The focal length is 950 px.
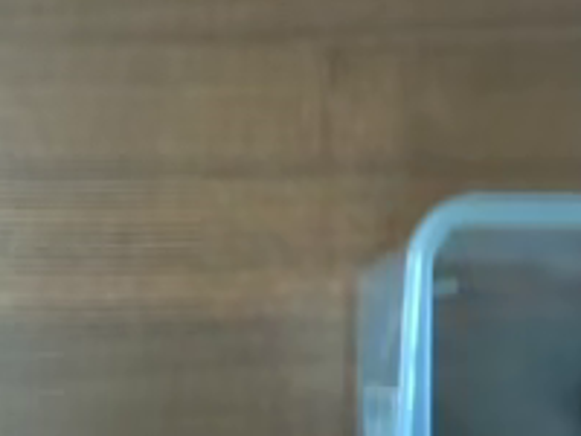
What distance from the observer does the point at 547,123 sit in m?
0.370

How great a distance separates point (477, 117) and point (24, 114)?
17.0 centimetres

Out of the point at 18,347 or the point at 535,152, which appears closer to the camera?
the point at 18,347

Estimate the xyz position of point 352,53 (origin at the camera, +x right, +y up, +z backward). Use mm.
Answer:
(23, 63, -359)

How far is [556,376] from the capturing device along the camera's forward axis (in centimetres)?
35.9

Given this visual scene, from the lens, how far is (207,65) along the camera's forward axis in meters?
0.349

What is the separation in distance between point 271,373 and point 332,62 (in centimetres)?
11.7

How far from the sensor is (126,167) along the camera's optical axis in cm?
33.9

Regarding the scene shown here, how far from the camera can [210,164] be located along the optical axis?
0.345 metres

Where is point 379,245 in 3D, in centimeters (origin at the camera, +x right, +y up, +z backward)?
(3.2, -0.9, -35.3)

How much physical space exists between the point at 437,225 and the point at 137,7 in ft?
0.512

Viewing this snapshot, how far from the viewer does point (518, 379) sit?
1.168 ft

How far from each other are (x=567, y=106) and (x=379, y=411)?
148 millimetres

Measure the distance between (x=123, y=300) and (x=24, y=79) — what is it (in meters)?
0.088

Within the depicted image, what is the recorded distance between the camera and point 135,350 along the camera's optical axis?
33.3 cm

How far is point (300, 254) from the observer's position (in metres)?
0.347

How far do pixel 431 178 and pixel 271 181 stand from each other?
2.37 inches

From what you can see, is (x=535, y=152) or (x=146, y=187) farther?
(x=535, y=152)

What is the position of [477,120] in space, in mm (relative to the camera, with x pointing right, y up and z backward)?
(70, 38, -365)

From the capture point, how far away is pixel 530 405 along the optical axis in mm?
356
